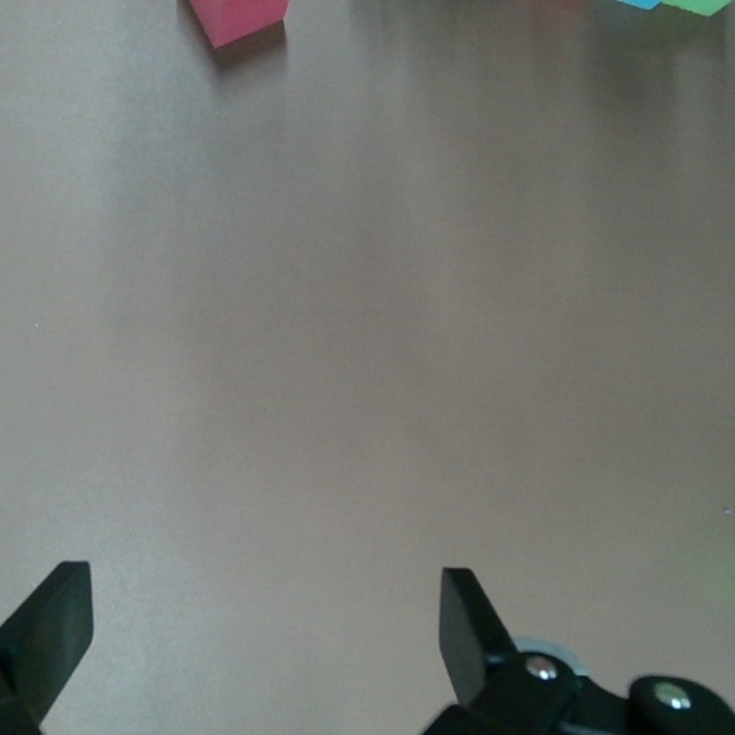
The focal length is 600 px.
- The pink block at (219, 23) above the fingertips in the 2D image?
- yes
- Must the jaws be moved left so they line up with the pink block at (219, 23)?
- yes
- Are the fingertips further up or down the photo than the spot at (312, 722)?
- up
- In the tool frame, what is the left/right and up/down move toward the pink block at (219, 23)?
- 4.9cm to the left / 28.0cm up
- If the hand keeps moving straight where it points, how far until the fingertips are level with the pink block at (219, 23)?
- roughly 26.6cm
